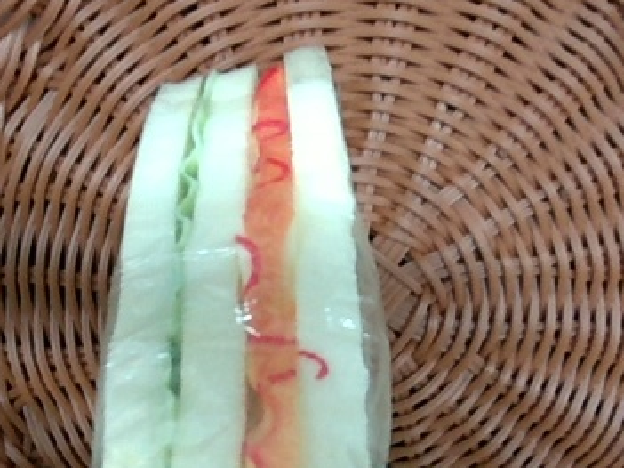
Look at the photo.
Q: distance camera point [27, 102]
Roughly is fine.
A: 0.20 m
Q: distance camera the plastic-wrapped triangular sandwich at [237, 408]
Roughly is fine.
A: 0.13 m
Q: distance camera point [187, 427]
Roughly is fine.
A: 0.13 m
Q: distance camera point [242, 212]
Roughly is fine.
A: 0.15 m
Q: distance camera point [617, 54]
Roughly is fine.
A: 0.20 m
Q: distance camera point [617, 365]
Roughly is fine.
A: 0.20 m
